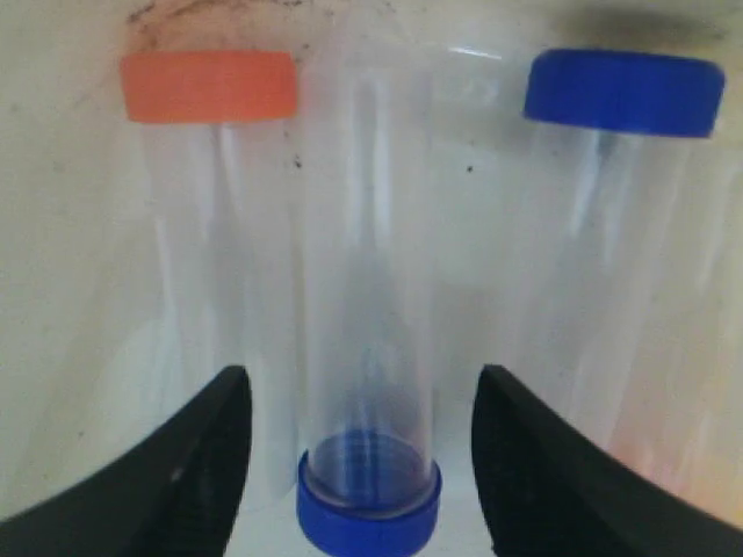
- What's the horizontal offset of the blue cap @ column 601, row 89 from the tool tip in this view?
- 41 mm to the right
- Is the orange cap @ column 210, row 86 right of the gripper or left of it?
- left
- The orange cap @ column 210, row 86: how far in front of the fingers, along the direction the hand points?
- around 14 mm
